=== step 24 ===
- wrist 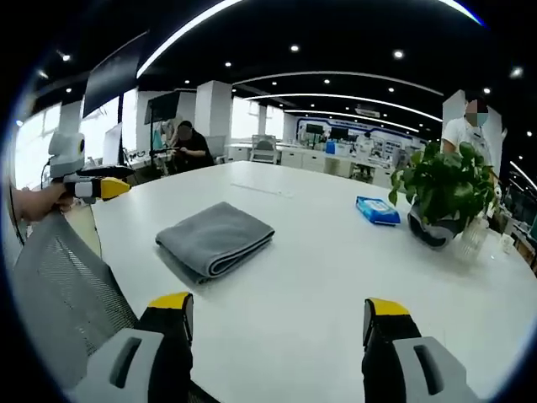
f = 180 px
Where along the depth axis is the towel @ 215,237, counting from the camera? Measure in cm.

Approximately 29.9 cm.

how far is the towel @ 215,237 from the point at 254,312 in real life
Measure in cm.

Approximately 15.0 cm.

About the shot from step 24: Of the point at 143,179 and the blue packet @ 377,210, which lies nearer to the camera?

The blue packet @ 377,210.

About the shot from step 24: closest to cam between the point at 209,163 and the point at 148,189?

The point at 148,189.

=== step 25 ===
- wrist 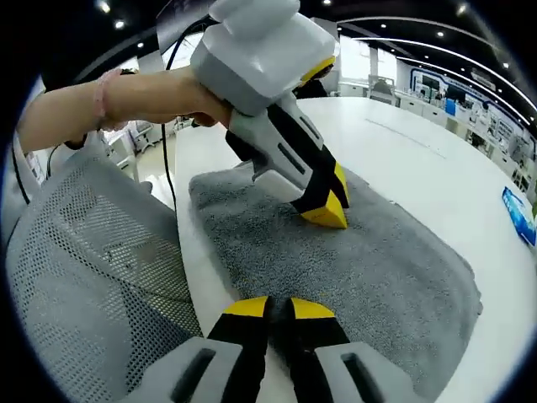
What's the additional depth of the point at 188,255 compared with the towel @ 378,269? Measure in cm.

Approximately 4.1 cm.

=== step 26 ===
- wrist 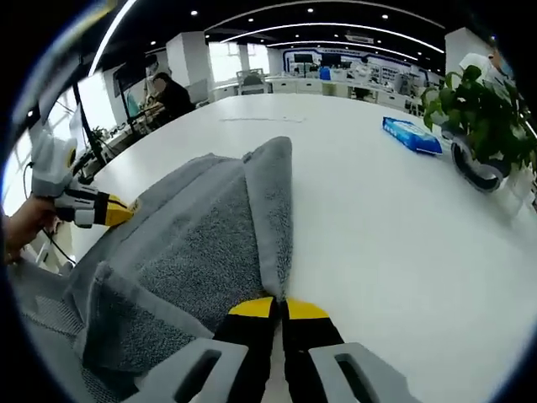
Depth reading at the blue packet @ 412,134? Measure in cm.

Approximately 28.6 cm.

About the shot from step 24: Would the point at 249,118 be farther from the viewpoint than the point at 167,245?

Yes.

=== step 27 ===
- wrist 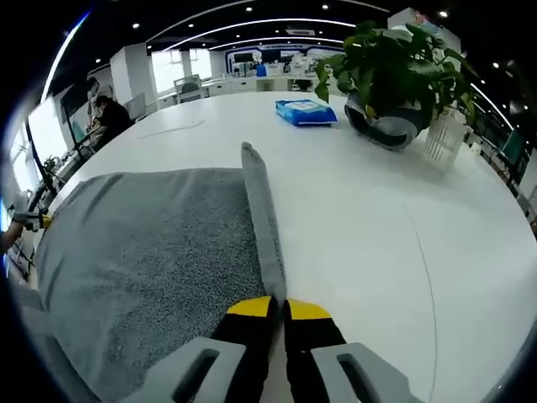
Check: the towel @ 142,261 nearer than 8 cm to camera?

No.

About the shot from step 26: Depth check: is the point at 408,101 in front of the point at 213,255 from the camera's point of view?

No.

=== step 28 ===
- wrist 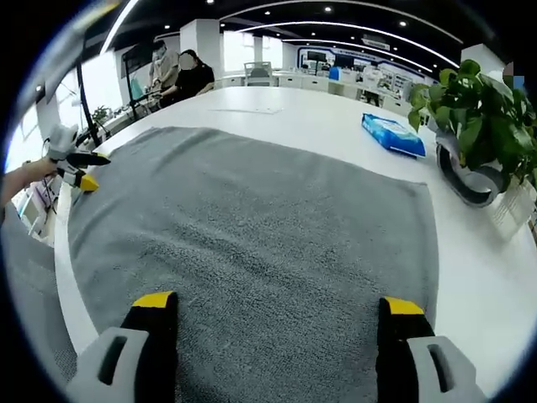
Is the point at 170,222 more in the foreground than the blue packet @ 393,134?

Yes.

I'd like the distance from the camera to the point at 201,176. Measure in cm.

Approximately 21.0 cm.

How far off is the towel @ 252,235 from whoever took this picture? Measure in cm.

Approximately 11.2 cm.

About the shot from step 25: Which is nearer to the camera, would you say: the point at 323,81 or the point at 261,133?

The point at 261,133.

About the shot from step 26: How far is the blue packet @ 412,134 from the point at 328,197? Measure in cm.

Approximately 31.0 cm.

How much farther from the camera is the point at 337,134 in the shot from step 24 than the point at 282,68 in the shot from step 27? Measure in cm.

265.8 cm.

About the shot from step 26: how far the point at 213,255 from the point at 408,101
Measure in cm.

Approximately 290.2 cm.

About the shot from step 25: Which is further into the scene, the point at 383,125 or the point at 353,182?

The point at 383,125.

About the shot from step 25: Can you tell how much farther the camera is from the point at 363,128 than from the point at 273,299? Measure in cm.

Approximately 29.0 cm.

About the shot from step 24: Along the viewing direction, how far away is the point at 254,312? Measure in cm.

Approximately 19.6 cm.

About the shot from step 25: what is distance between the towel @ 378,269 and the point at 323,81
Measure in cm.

Approximately 244.4 cm.

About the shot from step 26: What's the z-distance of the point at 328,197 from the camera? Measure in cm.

Approximately 20.1 cm.

